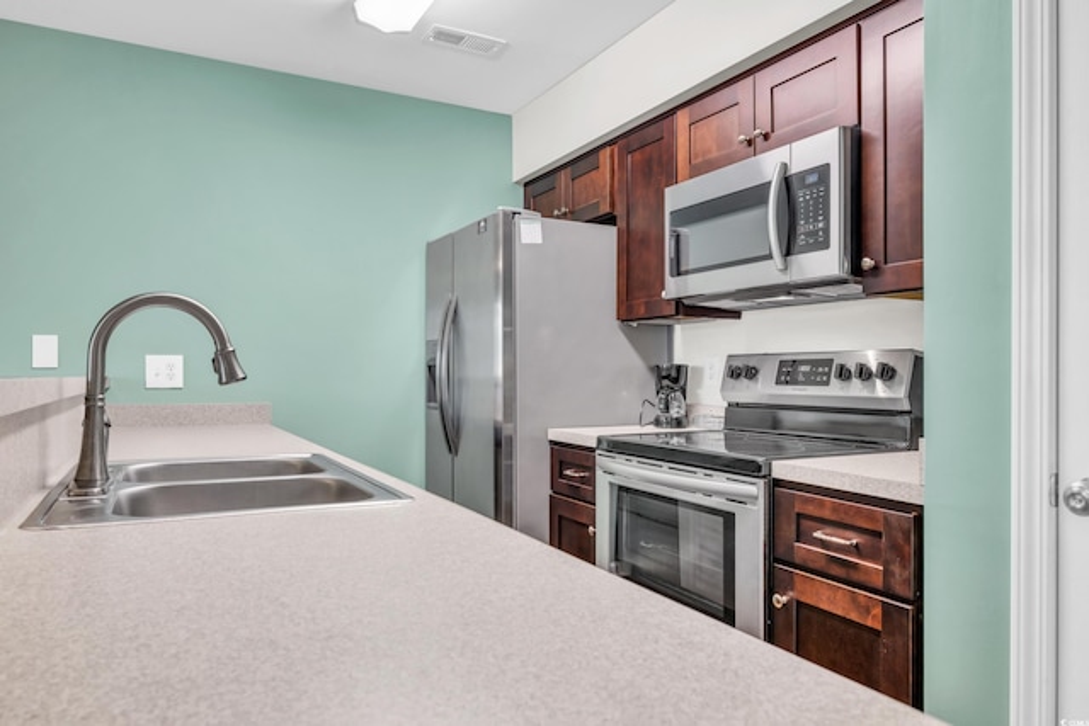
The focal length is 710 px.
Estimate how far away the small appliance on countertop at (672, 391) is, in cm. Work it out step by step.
Edge pixels: (671, 362), (670, 427)
True size ~ 26.9 cm
Size in the image = sqrt((671 - 670)**2 + (427 - 362)**2) = 65 px
Depth = focal length * true size / size in the image = 710 * 26.9 / 65 = 293.8 cm
